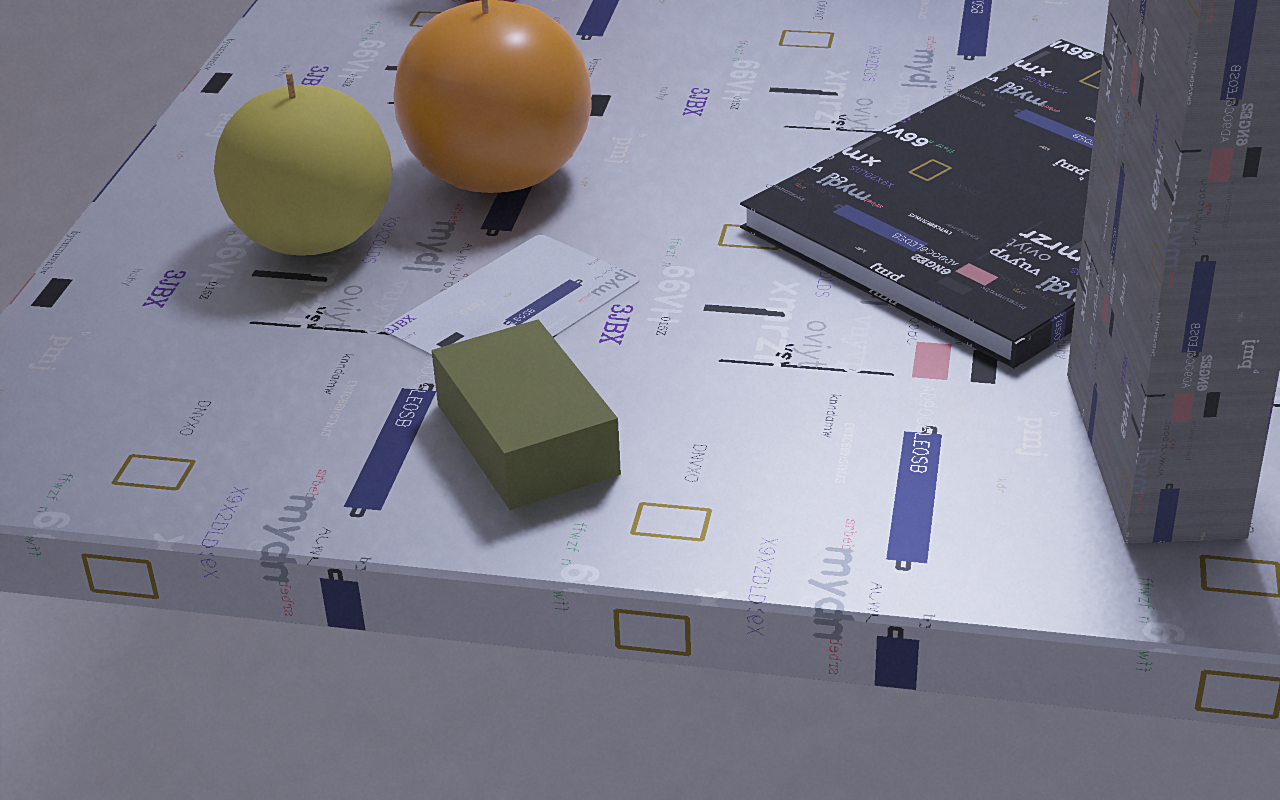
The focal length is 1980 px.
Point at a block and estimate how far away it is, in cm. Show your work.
Location: (526, 413)
Endpoints: (458, 434), (595, 390)
Size in pixels = √((595 - 458)² + (434 - 390)²) = 144 px
Actual size ≈ 5.0 cm
Distance = focal length · actual size / size in pixels = 1980 · 5.0 / 144 = 68.8 cm
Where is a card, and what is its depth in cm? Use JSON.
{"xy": [515, 295], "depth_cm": 75.0}
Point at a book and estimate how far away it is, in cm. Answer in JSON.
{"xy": [960, 206], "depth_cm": 77.1}
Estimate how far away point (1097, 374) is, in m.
0.65
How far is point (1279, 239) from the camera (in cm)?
55.7
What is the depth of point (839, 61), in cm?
90.1
